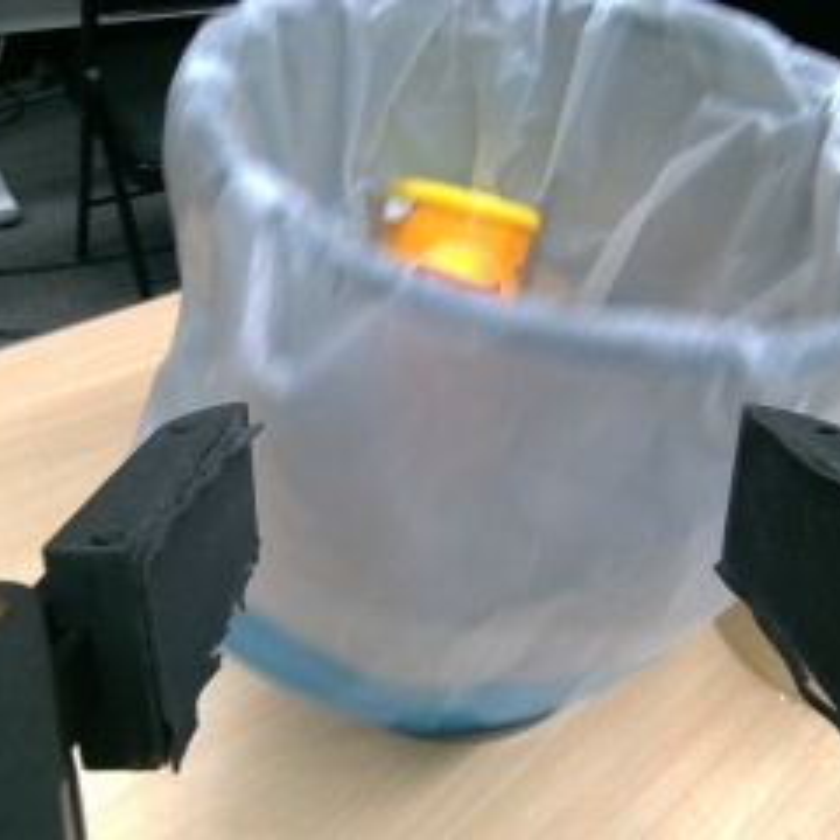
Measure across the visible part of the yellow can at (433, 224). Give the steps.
Physical span ≈ 6.3 cm
Opposite edges: (383, 208), (522, 255)
Apparent span = √((522 - 383)² + (255 - 208)²) = 147 px
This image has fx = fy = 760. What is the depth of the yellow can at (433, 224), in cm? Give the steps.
Distance = focal length × physical span / apparent span = 760 × 6.3 / 147 = 32.6 cm
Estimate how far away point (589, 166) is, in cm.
33.3
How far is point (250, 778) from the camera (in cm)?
34.2
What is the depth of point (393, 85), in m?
0.31
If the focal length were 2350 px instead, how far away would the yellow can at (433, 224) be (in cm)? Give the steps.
Distance = focal length × physical span / apparent span = 2350 × 6.3 / 147 = 100.7 cm
